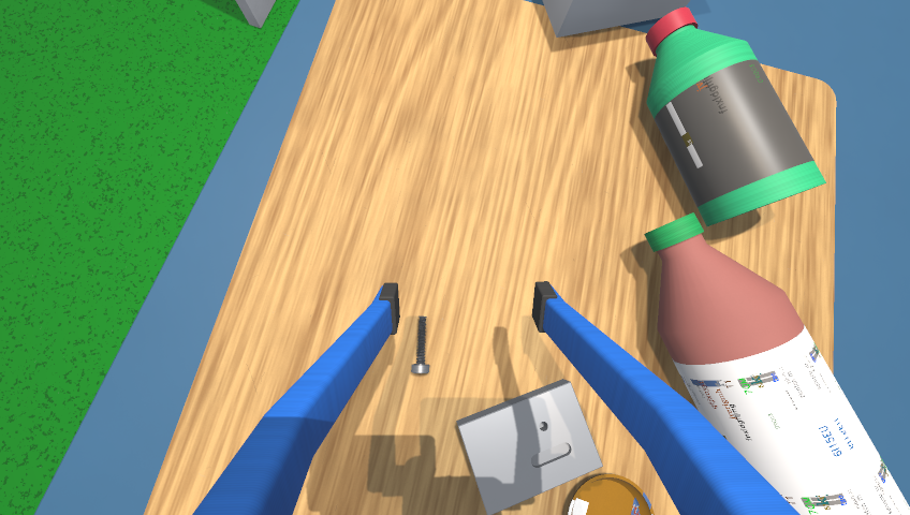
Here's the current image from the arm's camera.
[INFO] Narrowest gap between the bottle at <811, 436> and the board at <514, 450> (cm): 6.3
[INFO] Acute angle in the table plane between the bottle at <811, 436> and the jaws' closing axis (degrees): 67
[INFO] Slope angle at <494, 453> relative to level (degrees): 0
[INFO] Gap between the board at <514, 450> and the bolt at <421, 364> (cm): 3.5
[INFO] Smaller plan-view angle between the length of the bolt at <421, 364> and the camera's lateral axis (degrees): 89
